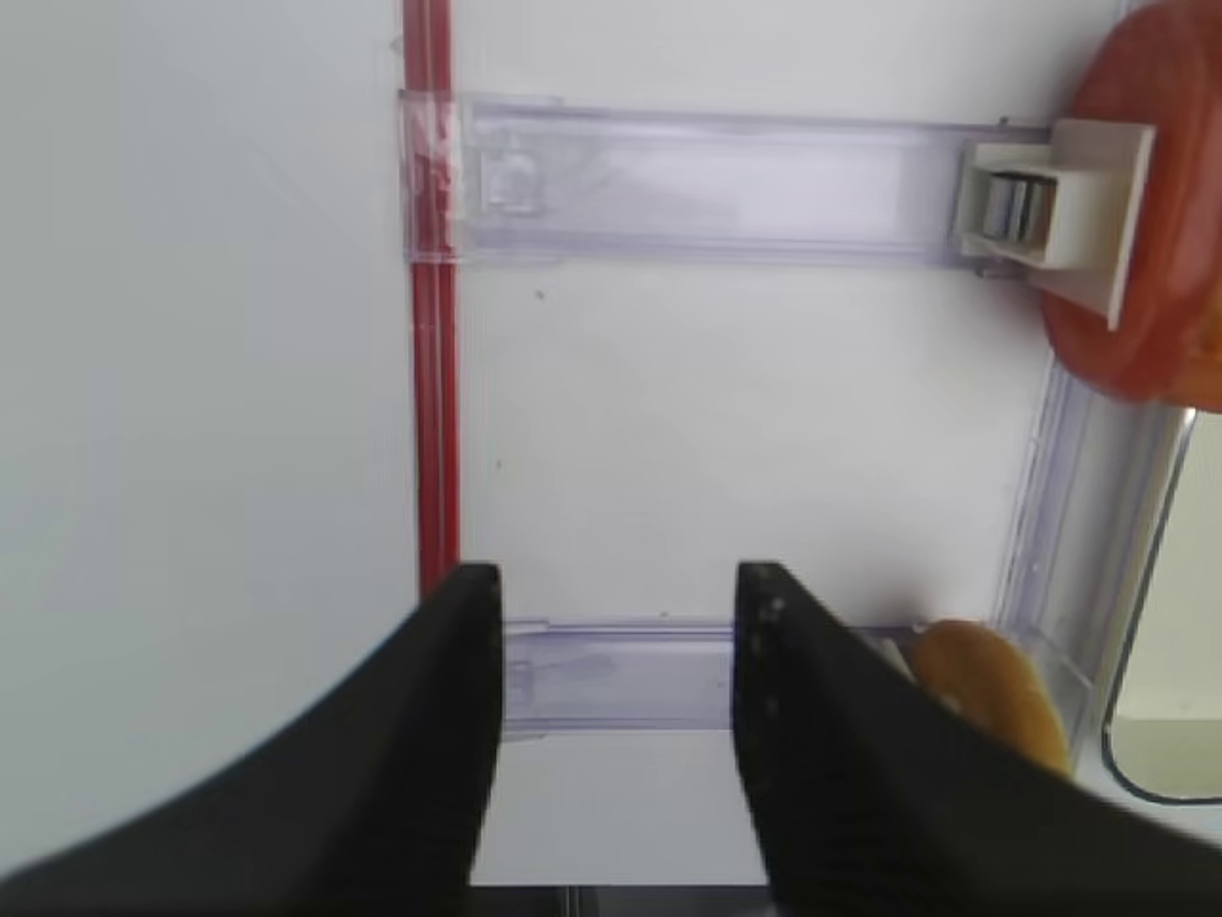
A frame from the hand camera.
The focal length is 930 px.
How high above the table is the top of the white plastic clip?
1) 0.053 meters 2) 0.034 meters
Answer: 1)
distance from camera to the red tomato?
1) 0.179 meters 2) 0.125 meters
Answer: 1)
